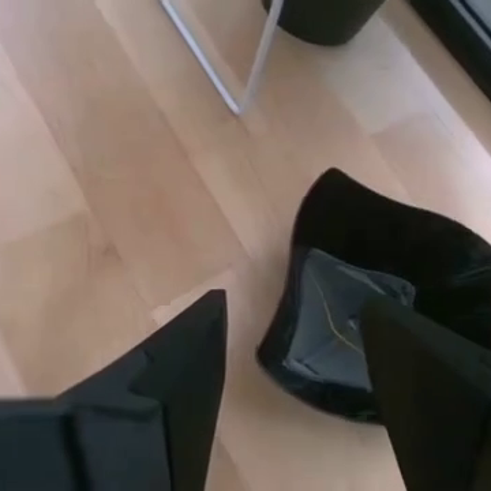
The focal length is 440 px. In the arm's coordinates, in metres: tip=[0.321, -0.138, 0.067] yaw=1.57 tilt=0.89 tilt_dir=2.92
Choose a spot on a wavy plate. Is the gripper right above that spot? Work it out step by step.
Wavy plate: at (378, 229)
Spot straight below the gripper: (240, 376)
Error right in the picture ≈ 0.049 m
Error up in the picture ≈ 0.055 m
Picture right, in the arm's axes = (cos(yaw), sin(yaw)) = (cos(1.57), sin(1.57)) = (0.001, 1.000)
Picture up, in the arm's axes = (-sin(yaw), cos(yaw)) = (-1.000, 0.001)
Move = error right × picture right + error up × picture up = 0.049 × (0.001, 1.000) + 0.055 × (-1.000, 0.001) = (-0.055, 0.049) m
Target = tip + move = (0.321, -0.138) + (-0.055, 0.049) = (0.266, -0.089) m
Distance to move = √((-0.055)² + 0.049²) = 0.074 m
Lined up (within 0.02 m)? 0.074 ≥ 0.02, so no
